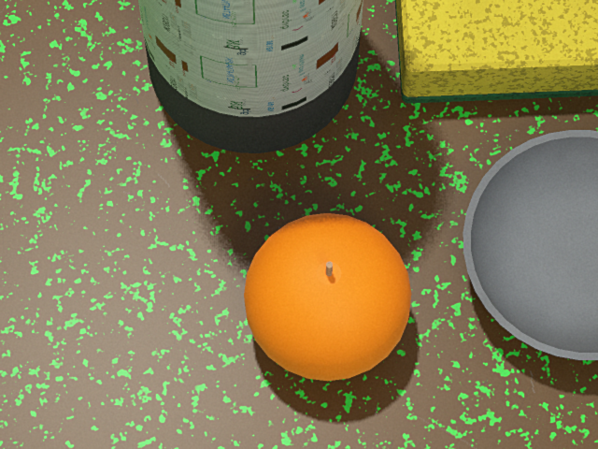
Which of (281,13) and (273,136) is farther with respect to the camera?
(273,136)

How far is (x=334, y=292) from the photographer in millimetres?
821

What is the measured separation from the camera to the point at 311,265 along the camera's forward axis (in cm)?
82.5

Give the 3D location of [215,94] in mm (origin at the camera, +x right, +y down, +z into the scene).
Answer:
(-32, -50, 849)

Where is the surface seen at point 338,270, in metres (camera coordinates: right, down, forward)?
(0.015, 0.017, 0.823)

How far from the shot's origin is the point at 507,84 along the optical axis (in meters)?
0.895

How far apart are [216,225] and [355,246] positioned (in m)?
0.084

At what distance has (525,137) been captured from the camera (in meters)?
0.906

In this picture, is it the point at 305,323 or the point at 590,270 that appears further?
the point at 590,270

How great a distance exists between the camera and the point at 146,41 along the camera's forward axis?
0.869m

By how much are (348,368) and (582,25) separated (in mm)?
172

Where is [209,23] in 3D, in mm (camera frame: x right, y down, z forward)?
(-32, -72, 787)

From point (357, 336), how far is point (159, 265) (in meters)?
0.103

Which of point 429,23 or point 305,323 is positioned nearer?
point 305,323

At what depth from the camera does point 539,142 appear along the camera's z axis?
0.878 m

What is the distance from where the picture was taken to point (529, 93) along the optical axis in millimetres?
906

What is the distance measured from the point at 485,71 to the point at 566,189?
0.059 meters

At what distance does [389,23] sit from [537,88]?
0.070m

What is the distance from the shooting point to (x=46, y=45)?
3.013 feet

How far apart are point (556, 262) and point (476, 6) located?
0.108 meters

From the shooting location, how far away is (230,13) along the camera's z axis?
0.775 metres
